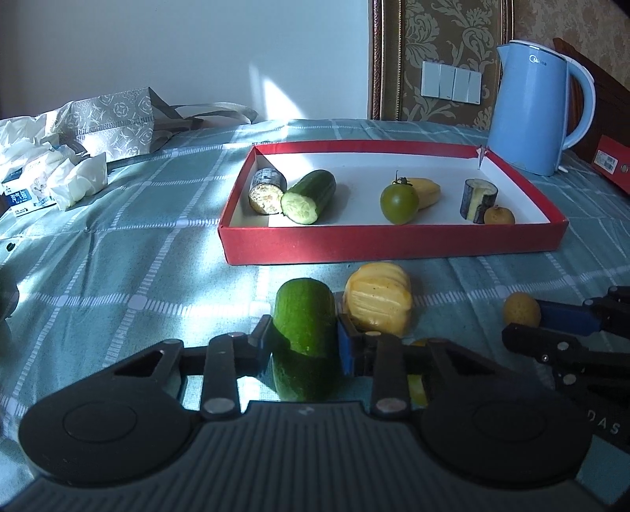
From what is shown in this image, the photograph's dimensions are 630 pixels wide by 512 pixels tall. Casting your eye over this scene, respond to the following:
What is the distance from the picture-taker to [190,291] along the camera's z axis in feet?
0.643

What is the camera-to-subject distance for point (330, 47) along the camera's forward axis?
0.583 m

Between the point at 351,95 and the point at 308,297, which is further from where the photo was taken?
the point at 351,95

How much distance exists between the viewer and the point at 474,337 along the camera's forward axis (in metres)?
0.157

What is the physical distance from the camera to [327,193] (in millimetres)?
258

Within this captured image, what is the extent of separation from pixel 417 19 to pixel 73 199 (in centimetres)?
75.7

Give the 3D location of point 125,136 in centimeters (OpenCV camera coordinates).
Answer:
(-31.0, -19.4, 40.9)

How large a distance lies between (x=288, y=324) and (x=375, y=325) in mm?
54

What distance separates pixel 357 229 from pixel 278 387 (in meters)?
0.115

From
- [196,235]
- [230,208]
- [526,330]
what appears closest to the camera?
[526,330]

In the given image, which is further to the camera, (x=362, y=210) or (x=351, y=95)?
(x=351, y=95)

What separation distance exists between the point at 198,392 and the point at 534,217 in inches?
13.50

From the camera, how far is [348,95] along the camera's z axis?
66.2 cm

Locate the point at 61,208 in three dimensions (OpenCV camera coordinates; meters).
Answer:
(-0.345, -0.059, 0.306)

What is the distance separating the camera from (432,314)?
0.174 metres

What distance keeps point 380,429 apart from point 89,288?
24.0 centimetres

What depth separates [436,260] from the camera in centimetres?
21.4

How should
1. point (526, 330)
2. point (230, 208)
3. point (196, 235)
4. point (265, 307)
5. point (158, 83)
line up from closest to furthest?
1. point (526, 330)
2. point (265, 307)
3. point (230, 208)
4. point (196, 235)
5. point (158, 83)

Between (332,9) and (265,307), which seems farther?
(332,9)

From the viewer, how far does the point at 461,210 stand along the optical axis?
0.261m

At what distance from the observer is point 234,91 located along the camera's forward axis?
65.8 cm

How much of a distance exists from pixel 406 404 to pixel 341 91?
0.741m

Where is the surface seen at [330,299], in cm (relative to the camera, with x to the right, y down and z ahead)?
(1.3, 2.6, 15.0)
